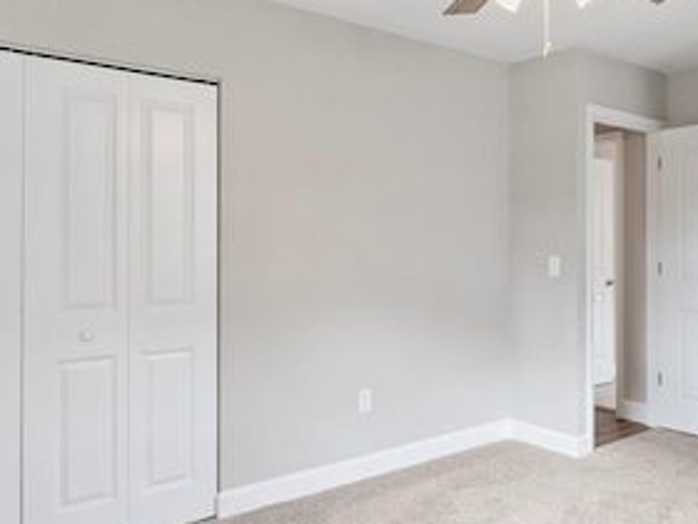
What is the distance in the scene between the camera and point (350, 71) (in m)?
3.68

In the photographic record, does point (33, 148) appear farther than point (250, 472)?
No

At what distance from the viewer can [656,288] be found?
4484 mm

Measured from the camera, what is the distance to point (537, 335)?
4185 mm

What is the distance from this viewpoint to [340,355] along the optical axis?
369cm

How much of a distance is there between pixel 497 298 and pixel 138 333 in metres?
2.18

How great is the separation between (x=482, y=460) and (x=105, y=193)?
2.41 metres

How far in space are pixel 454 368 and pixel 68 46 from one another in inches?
101

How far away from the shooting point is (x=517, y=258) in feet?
14.2

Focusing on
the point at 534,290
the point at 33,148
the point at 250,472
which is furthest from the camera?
the point at 534,290

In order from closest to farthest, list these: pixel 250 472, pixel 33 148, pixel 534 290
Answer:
pixel 33 148
pixel 250 472
pixel 534 290

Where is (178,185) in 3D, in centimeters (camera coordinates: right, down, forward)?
(-72, -33, 320)

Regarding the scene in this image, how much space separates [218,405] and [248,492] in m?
0.44

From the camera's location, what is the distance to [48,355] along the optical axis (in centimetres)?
295

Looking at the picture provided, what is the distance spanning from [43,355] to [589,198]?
2894mm

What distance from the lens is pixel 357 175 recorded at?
372cm

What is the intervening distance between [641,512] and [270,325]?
1950 millimetres

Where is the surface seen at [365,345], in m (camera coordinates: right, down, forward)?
(0.11, 0.45, 3.78)

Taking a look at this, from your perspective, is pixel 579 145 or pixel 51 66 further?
pixel 579 145

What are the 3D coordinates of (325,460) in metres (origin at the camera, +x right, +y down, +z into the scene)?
(-0.10, 1.01, 3.63)

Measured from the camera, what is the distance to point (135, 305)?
3.12 m

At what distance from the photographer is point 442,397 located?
4.07 m
